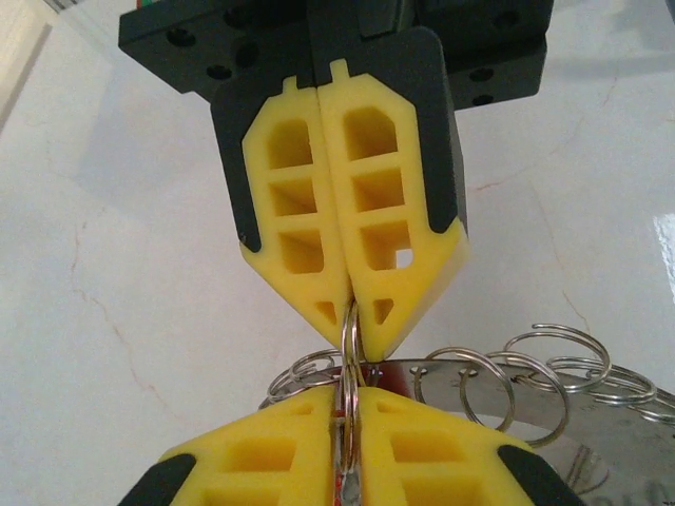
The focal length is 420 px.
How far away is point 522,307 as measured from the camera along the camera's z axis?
21.8 centimetres

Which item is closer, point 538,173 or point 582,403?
point 582,403

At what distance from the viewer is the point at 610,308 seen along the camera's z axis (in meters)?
0.203

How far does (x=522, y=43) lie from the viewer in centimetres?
10.9

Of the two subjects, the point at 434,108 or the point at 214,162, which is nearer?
the point at 434,108

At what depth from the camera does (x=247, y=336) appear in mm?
273

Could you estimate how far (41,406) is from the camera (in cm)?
31.5

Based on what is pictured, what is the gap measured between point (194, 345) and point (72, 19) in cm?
59.3

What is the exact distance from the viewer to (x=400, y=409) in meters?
0.079

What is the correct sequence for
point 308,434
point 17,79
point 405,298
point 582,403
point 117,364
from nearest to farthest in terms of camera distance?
point 308,434, point 405,298, point 582,403, point 117,364, point 17,79

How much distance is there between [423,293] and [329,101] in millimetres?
45

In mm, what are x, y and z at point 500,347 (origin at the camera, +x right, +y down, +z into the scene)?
(84, 49, 215)

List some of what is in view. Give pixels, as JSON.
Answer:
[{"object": "keyring", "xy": [527, 382]}]

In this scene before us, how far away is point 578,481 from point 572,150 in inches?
6.93

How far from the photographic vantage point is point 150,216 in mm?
359

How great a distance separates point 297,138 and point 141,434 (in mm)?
259

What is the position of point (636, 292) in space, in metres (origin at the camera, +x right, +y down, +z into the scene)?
(0.147, 0.020, 0.202)

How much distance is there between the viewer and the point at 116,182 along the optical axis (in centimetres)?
39.7
